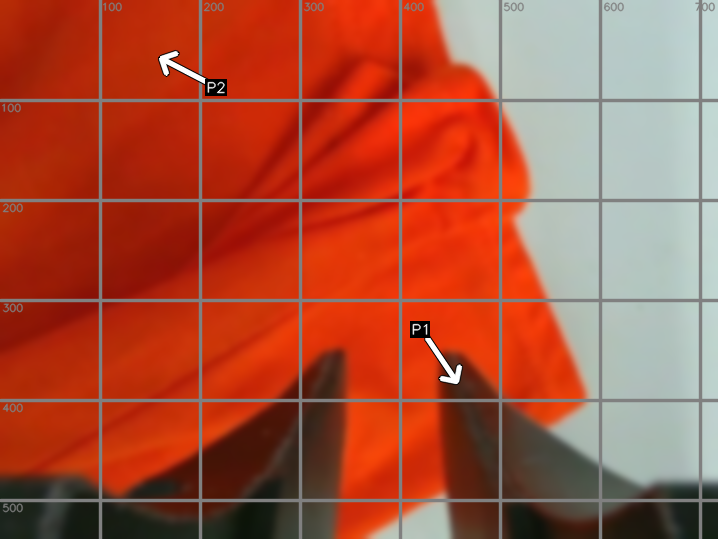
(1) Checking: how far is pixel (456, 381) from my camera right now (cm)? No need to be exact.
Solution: 12 cm
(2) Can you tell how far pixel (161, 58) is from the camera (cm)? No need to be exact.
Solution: 19 cm
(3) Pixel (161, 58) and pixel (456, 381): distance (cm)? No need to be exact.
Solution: 12 cm
